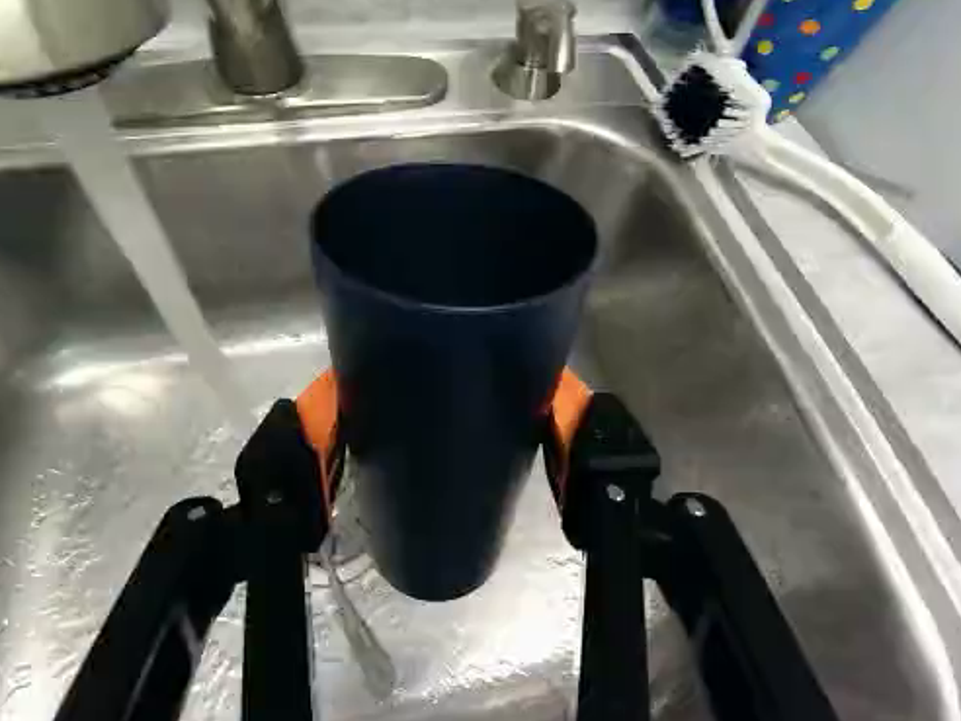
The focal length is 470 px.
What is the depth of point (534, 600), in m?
0.36
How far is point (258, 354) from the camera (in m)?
0.42
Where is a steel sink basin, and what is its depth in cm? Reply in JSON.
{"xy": [6, 423], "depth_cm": 36.2}
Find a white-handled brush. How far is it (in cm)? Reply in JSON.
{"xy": [710, 114], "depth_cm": 29.7}
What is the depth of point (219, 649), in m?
0.33
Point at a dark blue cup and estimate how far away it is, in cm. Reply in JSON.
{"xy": [450, 266], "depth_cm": 17.8}
